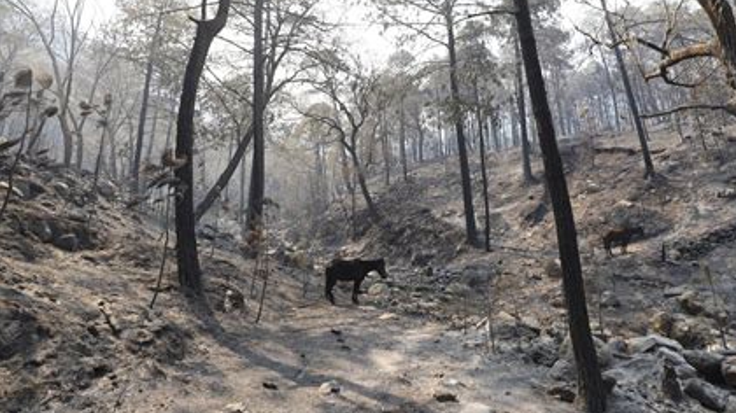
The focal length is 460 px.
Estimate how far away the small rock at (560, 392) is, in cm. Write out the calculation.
Endpoints: (550, 387), (575, 400)
Physical size ≈ 31.4 cm
Apparent size = √((575 − 550)² + (400 − 387)²) = 28 px
Distance from the camera = focal length × physical size / apparent size = 460 × 31.4 / 28 = 515.9 cm
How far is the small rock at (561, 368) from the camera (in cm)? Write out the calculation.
Endpoints: (549, 371), (576, 371)
Physical size ≈ 33.1 cm
Apparent size = 576 − 549 = 27 px
Distance from the camera = focal length × physical size / apparent size = 460 × 33.1 / 27 = 563.9 cm
